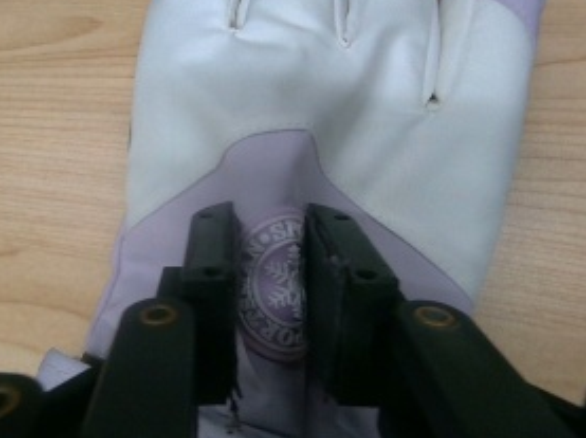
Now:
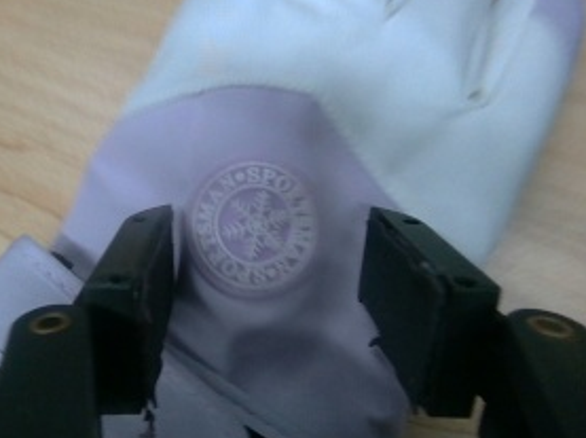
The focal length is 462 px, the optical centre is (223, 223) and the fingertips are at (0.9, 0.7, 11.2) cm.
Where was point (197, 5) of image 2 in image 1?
[167, 73]
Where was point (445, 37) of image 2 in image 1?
[399, 43]
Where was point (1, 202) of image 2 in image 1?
[8, 313]
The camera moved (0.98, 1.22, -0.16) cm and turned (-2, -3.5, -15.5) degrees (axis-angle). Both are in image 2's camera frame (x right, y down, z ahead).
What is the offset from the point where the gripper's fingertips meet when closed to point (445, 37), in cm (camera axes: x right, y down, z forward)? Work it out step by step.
Match in image 1: (399, 43)
Lens distortion: small
Without the rotation = (399, 43) rotated by (2, 3.5, 15.5) degrees = (481, 79)
Disparity in y = 79 - 37 = 42 px
Pixels from centre = 79 - 223 = -144 px
Depth = (focal length * move down - pixels from centre * move ahead) / disparity = (462 * 1.22 - (-144) * (-0.16)) / 42 = (563.64 - 23.04) / 42 = 540.6 / 42 = 12.9 cm
Right of the camera = (x - centre x) * depth / focal length = (445 - 223) * 12.9 / 462 = 6.2 cm
Down from the camera = (y - centre y) * depth / focal length = (37 - 223) * 12.9 / 462 = -5.2 cm
From the fingertips = (right, down, depth) - fingertips = (6.2, -5.2, 12.9) - (0.9, 0.7, 11.2) = (5.3, -5.9, 1.7) cm
Between the fingers? no
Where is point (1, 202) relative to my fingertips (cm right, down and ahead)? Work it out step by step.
Match in image 1: (8, 313)
Lens distortion: small
Without the rotation = (8, 313) rotated by (2, 3.5, 15.5) degrees = (28, 239)
Disparity in y = 239 - 202 = 37 px
Pixels from centre = 239 - 223 = 16 px
Depth = (focal length * move down - pixels from centre * move ahead) / disparity = (462 * 1.22 - 16 * (-0.16)) / 37 = (563.64 - (-2.56)) / 37 = 566.2 / 37 = 15.3 cm
Right of the camera = (x - centre x) * depth / focal length = (1 - 223) * 15.3 / 462 = -7.4 cm
Down from the camera = (y - centre y) * depth / focal length = (202 - 223) * 15.3 / 462 = -0.7 cm
From the fingertips = (right, down, depth) - fingertips = (-7.4, -0.7, 15.3) - (0.9, 0.7, 11.2) = (-8.3, -1.4, 4.1) cm
Between the fingers? no
